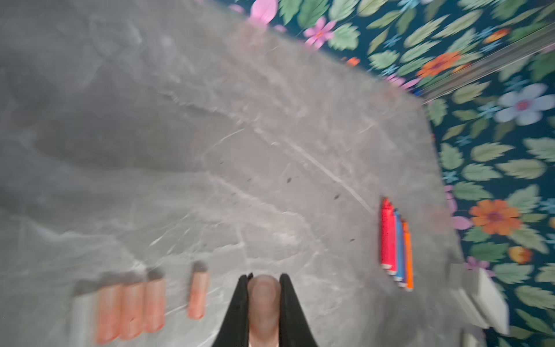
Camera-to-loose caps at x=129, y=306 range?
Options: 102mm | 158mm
158mm
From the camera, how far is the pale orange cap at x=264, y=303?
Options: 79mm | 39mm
79mm
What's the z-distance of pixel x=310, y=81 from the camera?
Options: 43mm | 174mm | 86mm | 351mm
351mm
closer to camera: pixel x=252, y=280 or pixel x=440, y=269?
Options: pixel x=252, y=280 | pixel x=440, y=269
pixel x=252, y=280
